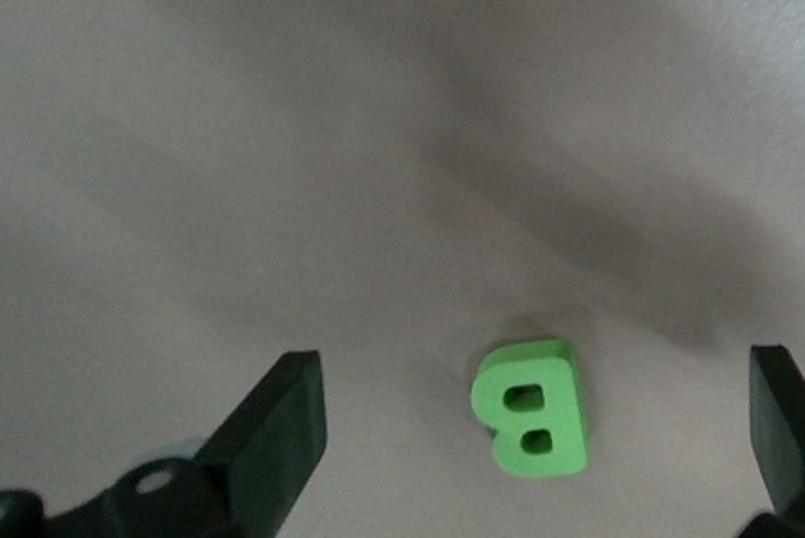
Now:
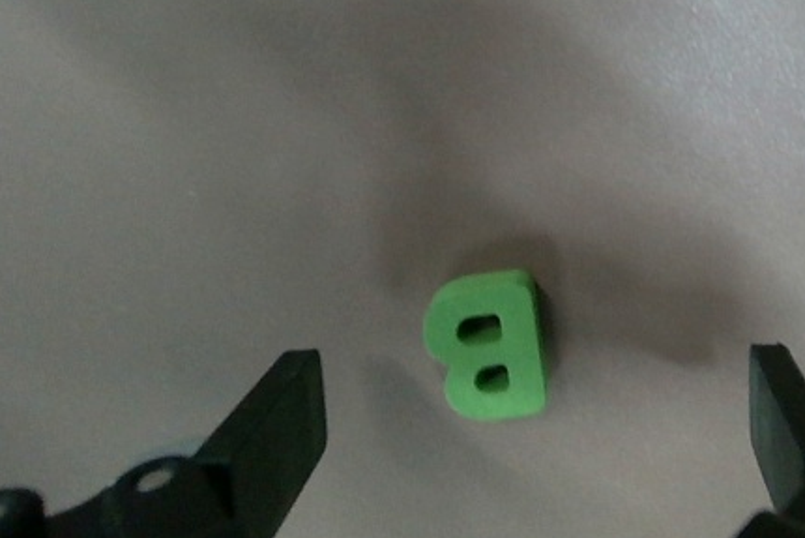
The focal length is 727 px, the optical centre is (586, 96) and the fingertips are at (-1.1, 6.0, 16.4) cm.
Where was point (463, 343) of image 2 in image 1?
[509, 410]
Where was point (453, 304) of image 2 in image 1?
[500, 373]
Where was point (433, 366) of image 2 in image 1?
[482, 428]
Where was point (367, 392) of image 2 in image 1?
[422, 447]
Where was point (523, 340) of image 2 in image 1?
[564, 407]
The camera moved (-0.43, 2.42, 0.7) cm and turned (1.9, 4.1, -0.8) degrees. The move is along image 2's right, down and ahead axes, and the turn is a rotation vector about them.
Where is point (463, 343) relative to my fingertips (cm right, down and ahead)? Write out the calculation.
Same point in image 1: (509, 410)
Lens distortion: small
With the camera's turn undone = (509, 410) rotated by (-1.9, -4.1, 0.8) degrees = (450, 441)
Parallax in y = 441 − 343 = 98 px
Pixels from centre = 441 − 96 = 345 px
Depth = (focal length × move down − pixels from centre × move ahead) / parallax = (727 × 2.42 − 345 × 0.7) / 98 = (1759.34 − 241.5) / 98 = 1517.84 / 98 = 15.5 cm
Right of the camera = (x − centre x) × depth / focal length = (463 − 586) × 15.5 / 727 = -2.6 cm
Down from the camera = (y − centre y) × depth / focal length = (343 − 96) × 15.5 / 727 = 5.3 cm
Offset = (right, down, depth) − fingertips = (-2.6, 5.3, 15.5) − (-1.1, 6.0, 16.4) = (-1.5, -0.7, -0.9) cm
Is that point where the fingertips would close? yes
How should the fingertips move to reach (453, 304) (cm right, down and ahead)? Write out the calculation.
Same point in image 1: (500, 373)
Lens distortion: small
With the camera's turn undone = (500, 373) rotated by (-1.9, -4.1, 0.8) degrees = (441, 403)
Parallax in y = 403 − 304 = 99 px
Pixels from centre = 403 − 96 = 307 px
Depth = (focal length × move down − pixels from centre × move ahead) / parallax = (727 × 2.42 − 307 × 0.7) / 99 = (1759.34 − 214.9) / 99 = 1544.44 / 99 = 15.6 cm
Right of the camera = (x − centre x) × depth / focal length = (453 − 586) × 15.6 / 727 = -2.9 cm
Down from the camera = (y − centre y) × depth / focal length = (304 − 96) × 15.6 / 727 = 4.5 cm
Offset = (right, down, depth) − fingertips = (-2.9, 4.5, 15.6) − (-1.1, 6.0, 16.4) = (-1.8, -1.5, -0.8) cm
Is that point where the fingertips would close? maybe
